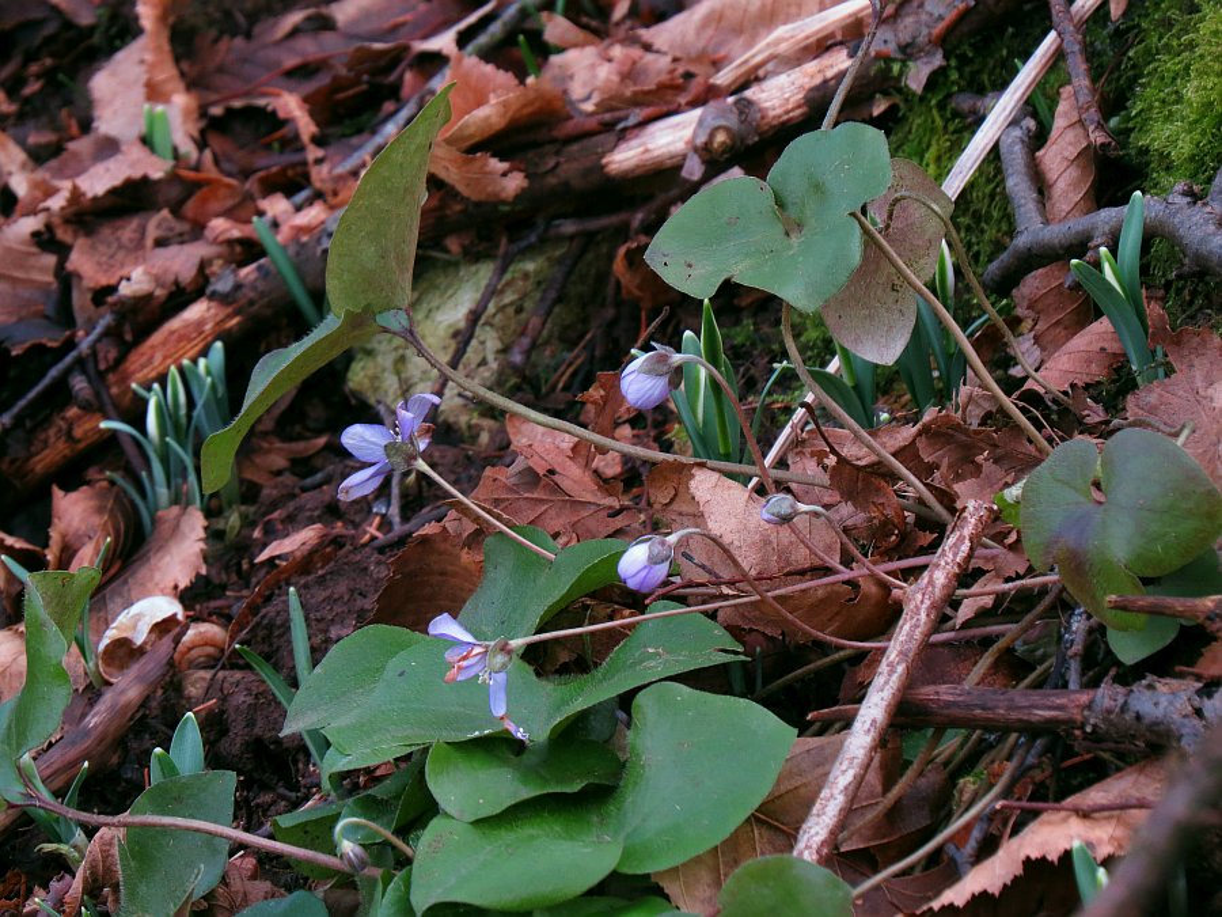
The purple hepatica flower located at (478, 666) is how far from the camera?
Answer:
31.5 cm
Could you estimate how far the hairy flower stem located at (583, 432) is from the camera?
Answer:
36.0 cm
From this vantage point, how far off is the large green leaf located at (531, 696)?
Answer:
32.1 cm
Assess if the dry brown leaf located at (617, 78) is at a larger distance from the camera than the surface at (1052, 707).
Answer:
yes
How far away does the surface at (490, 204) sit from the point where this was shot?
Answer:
55.4 cm
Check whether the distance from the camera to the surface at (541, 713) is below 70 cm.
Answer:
yes
